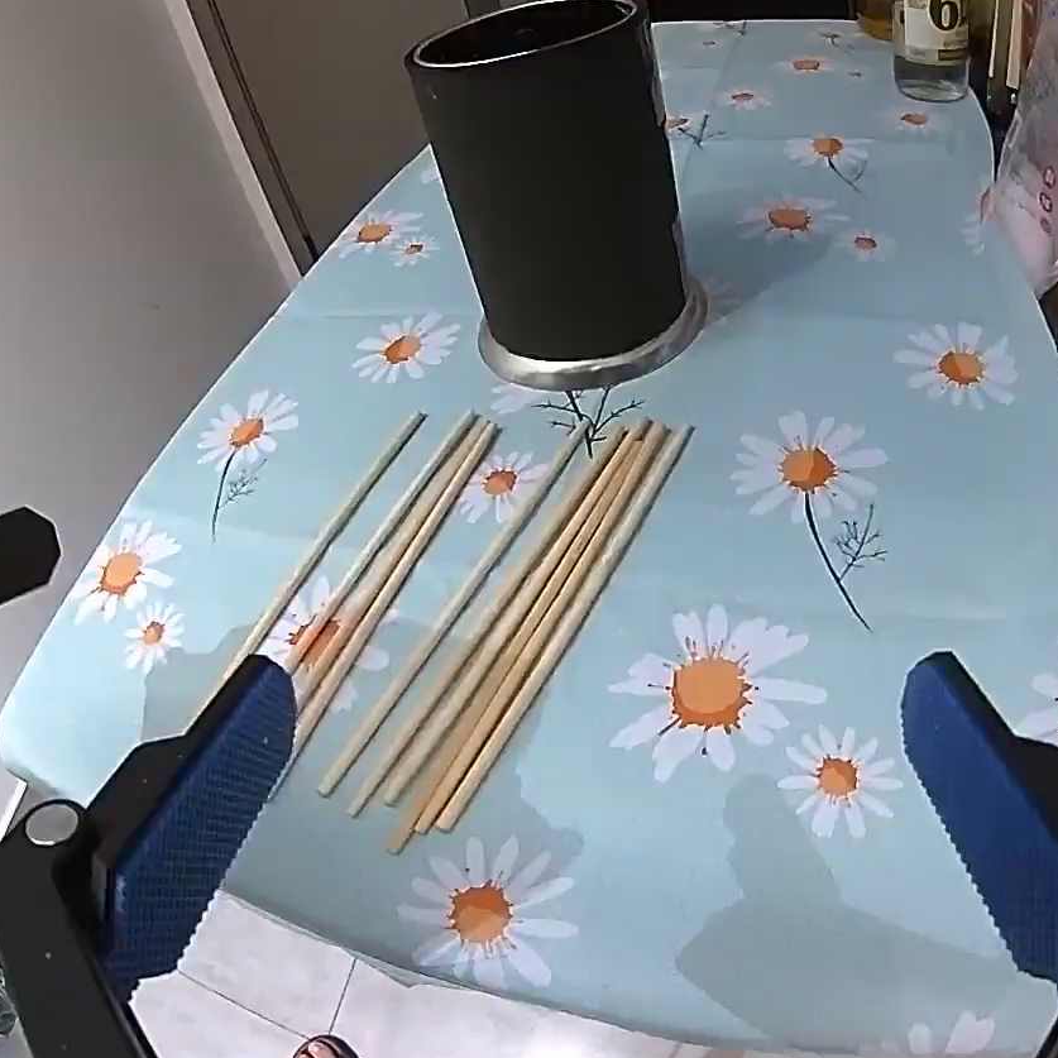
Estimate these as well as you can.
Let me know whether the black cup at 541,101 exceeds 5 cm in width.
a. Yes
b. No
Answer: a.
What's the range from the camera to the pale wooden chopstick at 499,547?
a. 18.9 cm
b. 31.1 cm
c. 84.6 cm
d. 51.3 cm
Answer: b.
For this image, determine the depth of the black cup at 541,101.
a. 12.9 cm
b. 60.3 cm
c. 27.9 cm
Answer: c.
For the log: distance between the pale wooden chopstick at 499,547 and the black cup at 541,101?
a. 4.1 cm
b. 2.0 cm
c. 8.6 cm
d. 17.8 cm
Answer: d.
